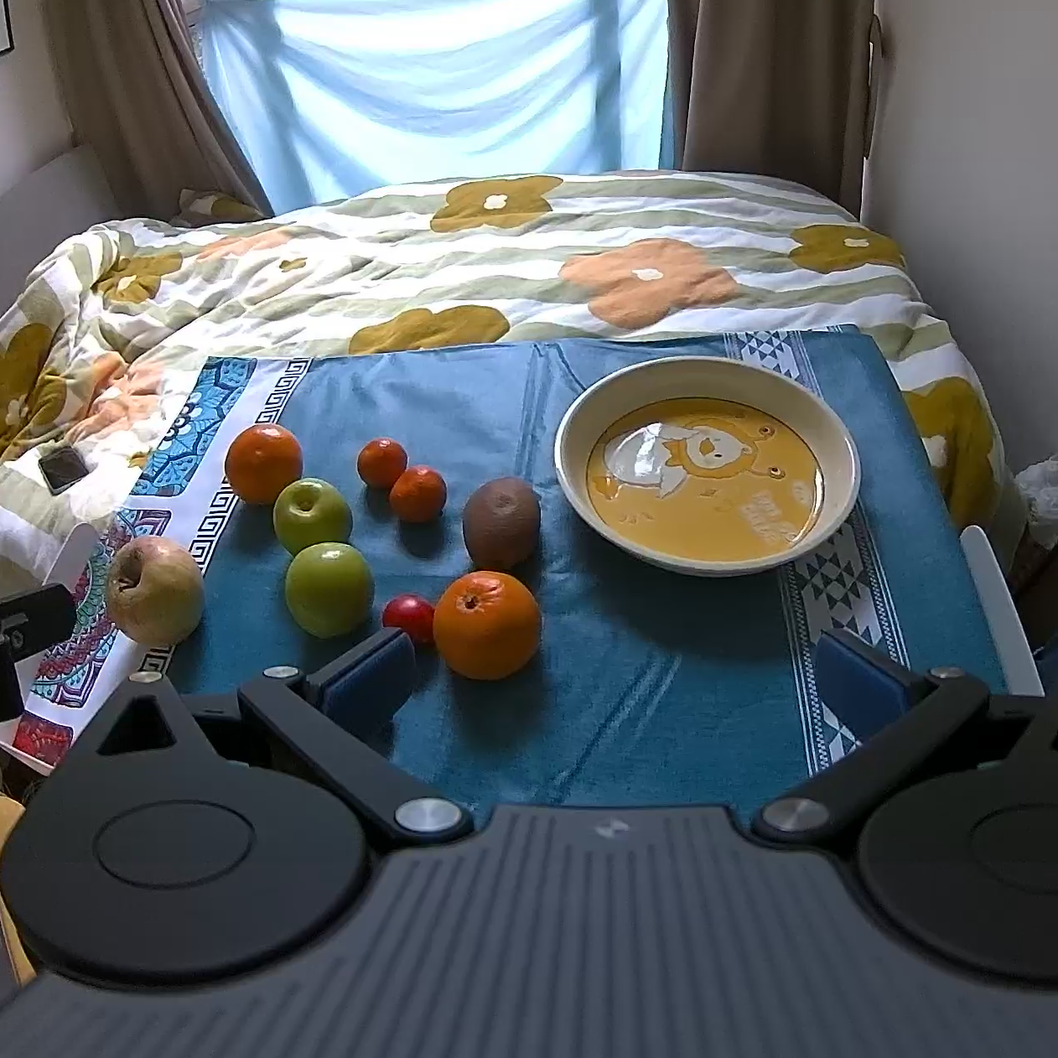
In three-dimensional space, how far apart are the kiwi at column 500, row 521 and the blue cloth at column 347, row 90?
(1) 164.8 centimetres (2) 102.8 centimetres
(1)

Please tell me the depth of the kiwi as seen from the camera.
(1) 36.7 centimetres (2) 24.4 centimetres (3) 10.8 centimetres (4) 16.2 centimetres
(1)

distance the large orange at column 486, row 615 and the cream bowl at column 673, row 377
(1) 25.2 centimetres (2) 38.9 centimetres (3) 60.0 centimetres (4) 16.3 centimetres
(1)

